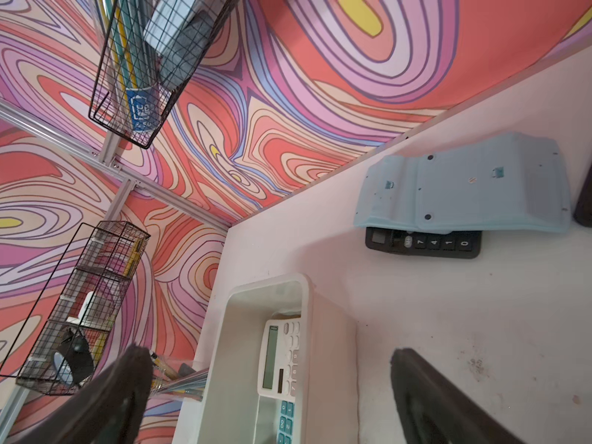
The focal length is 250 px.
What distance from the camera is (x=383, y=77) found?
0.466 meters

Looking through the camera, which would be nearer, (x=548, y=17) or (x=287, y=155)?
(x=548, y=17)

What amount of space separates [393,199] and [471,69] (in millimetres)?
251

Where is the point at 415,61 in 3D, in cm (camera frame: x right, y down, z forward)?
(20.0, -25.3, 43.9)

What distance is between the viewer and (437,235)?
370 millimetres

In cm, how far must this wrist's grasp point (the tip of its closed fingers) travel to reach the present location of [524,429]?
30.9

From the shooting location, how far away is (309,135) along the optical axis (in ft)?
1.932

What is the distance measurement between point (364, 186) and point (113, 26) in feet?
1.337

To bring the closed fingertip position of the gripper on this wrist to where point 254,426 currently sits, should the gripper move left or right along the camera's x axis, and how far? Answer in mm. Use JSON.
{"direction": "left", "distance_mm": 66}

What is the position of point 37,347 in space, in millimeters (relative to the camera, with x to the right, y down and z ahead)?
(-573, 259, 503)

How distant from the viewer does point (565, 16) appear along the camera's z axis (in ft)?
1.225

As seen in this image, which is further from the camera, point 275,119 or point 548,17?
point 275,119

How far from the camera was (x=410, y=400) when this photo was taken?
0.087m

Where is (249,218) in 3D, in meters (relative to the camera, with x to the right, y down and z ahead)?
(-0.168, -0.012, 0.863)

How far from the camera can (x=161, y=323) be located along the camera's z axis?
2.441 feet

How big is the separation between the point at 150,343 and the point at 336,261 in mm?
616

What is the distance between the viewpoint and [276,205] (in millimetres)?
802

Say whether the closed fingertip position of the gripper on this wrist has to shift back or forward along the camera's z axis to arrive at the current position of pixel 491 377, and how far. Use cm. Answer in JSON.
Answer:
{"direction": "forward", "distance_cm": 19.4}

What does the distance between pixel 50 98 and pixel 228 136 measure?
1.485 ft

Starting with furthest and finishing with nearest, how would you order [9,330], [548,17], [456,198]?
[9,330]
[548,17]
[456,198]

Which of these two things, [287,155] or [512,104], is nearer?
[512,104]

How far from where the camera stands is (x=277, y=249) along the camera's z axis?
0.666 meters

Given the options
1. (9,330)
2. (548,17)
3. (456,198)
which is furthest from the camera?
(9,330)

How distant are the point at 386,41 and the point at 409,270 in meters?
0.347

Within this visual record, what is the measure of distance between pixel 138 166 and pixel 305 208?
0.563 meters

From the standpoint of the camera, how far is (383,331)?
387mm

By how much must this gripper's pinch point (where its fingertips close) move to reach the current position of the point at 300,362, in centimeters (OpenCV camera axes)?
(1.2, 10.5, 20.1)
